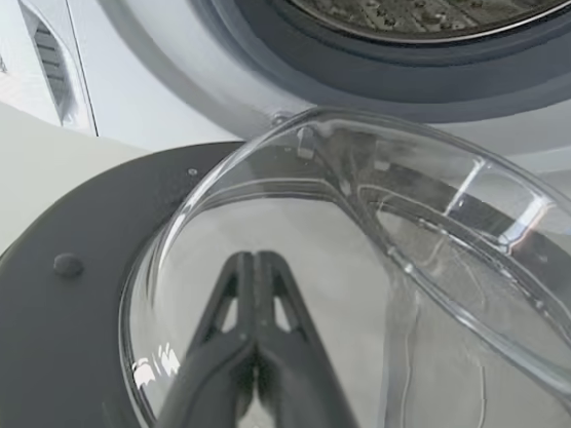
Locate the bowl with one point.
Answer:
[466,315]

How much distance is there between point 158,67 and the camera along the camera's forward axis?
0.451 meters

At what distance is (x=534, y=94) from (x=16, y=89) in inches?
19.03

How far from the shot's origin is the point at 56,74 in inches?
18.30

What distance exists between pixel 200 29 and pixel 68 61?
127mm

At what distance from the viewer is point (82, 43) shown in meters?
0.422

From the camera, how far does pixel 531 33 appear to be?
17.86 inches

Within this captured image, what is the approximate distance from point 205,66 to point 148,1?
0.081 metres

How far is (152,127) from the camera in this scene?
1.738 ft

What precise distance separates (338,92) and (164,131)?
188mm

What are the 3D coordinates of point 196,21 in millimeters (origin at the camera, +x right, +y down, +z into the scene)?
(-72, -154, 411)

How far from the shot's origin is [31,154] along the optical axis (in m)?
1.378

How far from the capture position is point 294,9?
0.466 m

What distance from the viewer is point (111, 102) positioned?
0.494 m

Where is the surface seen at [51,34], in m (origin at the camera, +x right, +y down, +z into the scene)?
(-0.195, -0.150, 0.417)
